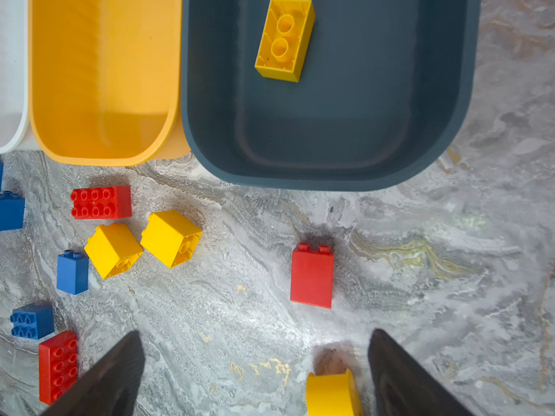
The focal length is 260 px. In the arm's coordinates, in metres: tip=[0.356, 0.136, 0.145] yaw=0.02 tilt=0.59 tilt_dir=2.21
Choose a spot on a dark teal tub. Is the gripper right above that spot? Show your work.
Dark teal tub: at (342, 138)
Going straight down, the gripper lands at: (304, 265)
Gap right in the image ≈ 0.028 m
Gap up in the image ≈ 0.092 m
Image right, in the arm's axes = (cos(yaw), sin(yaw)) = (cos(0.02), sin(0.02)) = (1.000, 0.020)
Image up, in the arm's axes = (-sin(yaw), cos(yaw)) = (-0.020, 1.000)
Move = gap right × image right + gap up × image up = 0.028 × (1.000, 0.020) + 0.092 × (-0.020, 1.000) = (0.026, 0.093) m
Goal = tip + move = (0.356, 0.136) + (0.026, 0.093) = (0.382, 0.229) m
Length of the move = √(0.026² + 0.093²) = 0.097 m
Lined up (within 0.02 m)? 0.097 ≥ 0.02, so no
